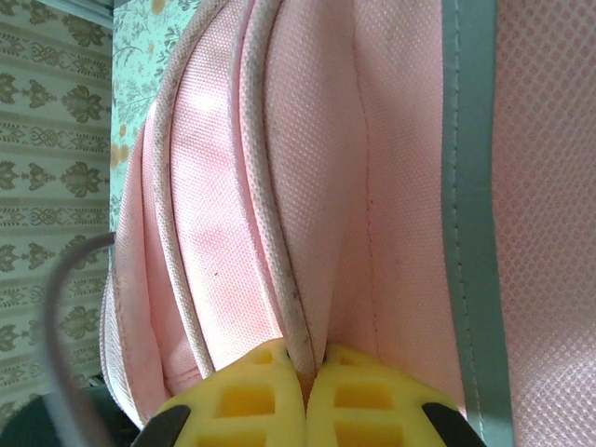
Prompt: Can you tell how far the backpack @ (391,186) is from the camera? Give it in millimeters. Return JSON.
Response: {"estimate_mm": 91}

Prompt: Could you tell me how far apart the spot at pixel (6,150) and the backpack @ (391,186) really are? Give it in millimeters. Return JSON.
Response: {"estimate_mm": 728}

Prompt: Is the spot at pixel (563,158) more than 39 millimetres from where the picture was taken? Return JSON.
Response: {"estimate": true}

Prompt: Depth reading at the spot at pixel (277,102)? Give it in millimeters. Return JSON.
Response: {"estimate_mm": 76}

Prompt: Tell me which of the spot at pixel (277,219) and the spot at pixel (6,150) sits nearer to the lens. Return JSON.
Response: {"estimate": "spot at pixel (277,219)"}

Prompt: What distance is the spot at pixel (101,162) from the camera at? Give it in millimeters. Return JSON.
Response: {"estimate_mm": 714}

